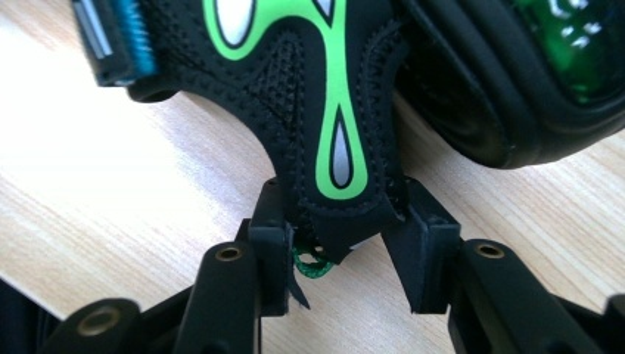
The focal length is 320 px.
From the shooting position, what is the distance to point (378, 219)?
0.065m

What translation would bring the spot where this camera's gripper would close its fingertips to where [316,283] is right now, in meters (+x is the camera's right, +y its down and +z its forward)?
(-0.007, 0.033, 0.013)

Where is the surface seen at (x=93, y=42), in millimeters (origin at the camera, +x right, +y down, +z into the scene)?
(-45, -28, 65)

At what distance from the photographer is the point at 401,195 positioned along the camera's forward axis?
65 mm

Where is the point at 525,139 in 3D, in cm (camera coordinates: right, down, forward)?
(4.5, -0.8, 6.7)

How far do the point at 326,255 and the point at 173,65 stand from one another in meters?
0.053

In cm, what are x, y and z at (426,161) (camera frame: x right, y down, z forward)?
(4.5, -0.6, 12.3)

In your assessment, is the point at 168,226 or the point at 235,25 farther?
the point at 168,226

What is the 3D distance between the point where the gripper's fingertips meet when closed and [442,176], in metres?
0.044

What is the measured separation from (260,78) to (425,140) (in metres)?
0.079

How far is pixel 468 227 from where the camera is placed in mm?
124

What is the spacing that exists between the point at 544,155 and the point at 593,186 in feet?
0.255

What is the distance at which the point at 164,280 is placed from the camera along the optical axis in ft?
0.410

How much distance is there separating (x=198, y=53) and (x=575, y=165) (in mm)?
140

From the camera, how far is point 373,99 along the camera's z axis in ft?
0.216

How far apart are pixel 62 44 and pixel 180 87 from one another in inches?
3.54

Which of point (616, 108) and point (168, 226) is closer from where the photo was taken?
point (616, 108)

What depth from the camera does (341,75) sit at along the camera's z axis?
6.4 cm

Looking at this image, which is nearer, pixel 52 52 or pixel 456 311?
pixel 456 311

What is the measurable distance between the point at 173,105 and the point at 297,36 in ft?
0.256

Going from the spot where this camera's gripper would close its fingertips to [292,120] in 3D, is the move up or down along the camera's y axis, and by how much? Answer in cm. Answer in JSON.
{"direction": "up", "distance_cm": 2.0}

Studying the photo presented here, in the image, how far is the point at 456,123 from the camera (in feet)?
0.267

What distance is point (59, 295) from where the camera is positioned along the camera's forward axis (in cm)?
12.5

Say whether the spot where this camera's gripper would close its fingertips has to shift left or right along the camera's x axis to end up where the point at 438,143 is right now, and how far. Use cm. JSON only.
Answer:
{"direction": "right", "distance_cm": 4.0}

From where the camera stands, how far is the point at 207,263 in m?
0.066
